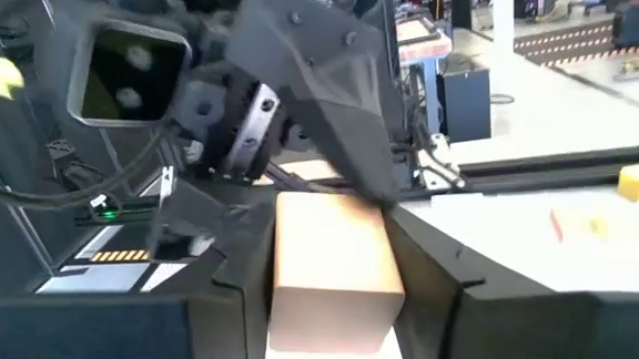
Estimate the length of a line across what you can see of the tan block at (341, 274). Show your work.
True span ~ 2.9 cm
Edges: (273, 270), (400, 279)
Span in pixels = sqrt((400 - 273)**2 + (279 - 270)**2) = 127 px
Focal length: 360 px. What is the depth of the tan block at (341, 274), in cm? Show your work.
Depth = focal length * true span / span in pixels = 360 * 2.9 / 127 = 8.2 cm
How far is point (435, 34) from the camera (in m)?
1.550
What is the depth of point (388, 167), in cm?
9.9
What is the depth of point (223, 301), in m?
0.051
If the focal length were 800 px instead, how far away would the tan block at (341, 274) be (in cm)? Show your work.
Depth = focal length * true span / span in pixels = 800 * 2.9 / 127 = 18.3 cm
